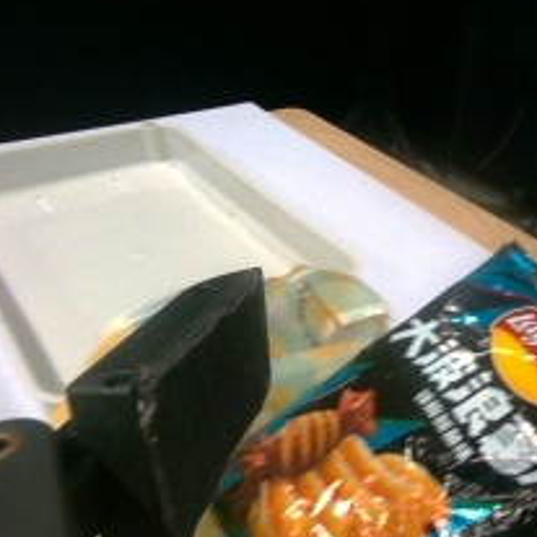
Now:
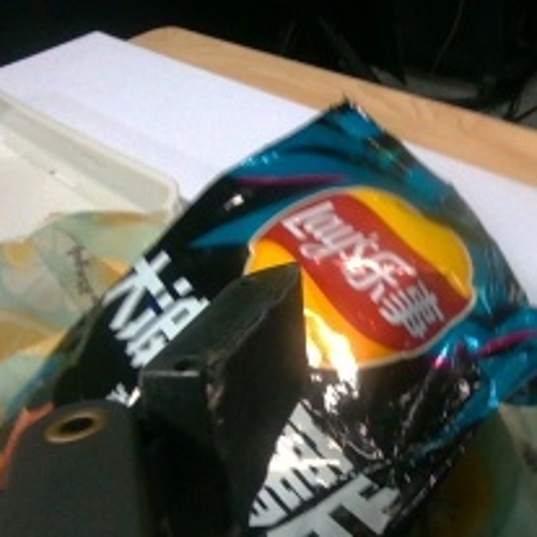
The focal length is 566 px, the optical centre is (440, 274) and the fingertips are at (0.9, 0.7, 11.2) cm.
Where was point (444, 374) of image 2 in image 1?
out of view
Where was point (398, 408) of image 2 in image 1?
out of view
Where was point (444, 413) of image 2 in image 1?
out of view
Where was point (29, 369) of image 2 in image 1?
[318, 367]
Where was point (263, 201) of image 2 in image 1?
[491, 303]
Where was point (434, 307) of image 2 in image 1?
out of view
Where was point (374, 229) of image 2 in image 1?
out of view
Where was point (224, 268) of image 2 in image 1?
[477, 338]
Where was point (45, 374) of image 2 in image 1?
[357, 373]
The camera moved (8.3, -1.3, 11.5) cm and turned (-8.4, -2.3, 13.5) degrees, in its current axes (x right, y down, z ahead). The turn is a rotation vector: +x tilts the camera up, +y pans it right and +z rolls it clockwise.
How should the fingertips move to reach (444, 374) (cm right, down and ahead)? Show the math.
Same point in image 1: out of view, so can't triangulate
Depth ≈ 12.3 cm
Right of the camera = (x − centre x) × depth / focal length = (444 − 440) × 12.3 / 566 = 0.1 cm
Down from the camera = (y − centre y) × depth / focal length = (374 − 274) × 12.3 / 566 = 2.2 cm
From the fingertips = (right, down, depth) − fingertips = (0.1, 2.2, 12.3) − (0.9, 0.7, 11.2) = (-0.8, 1.5, 1.1) cm
Between the fingers? maybe
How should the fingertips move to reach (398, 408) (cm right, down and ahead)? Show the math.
Same point in image 1: out of view, so can't triangulate
Depth ≈ 11.8 cm
Right of the camera = (x − centre x) × depth / focal length = (398 − 440) × 11.8 / 566 = -0.9 cm
Down from the camera = (y − centre y) × depth / focal length = (408 − 274) × 11.8 / 566 = 2.8 cm
From the fingertips = (right, down, depth) − fingertips = (-0.9, 2.8, 11.8) − (0.9, 0.7, 11.2) = (-1.8, 2.1, 0.6) cm
Between the fingers? no
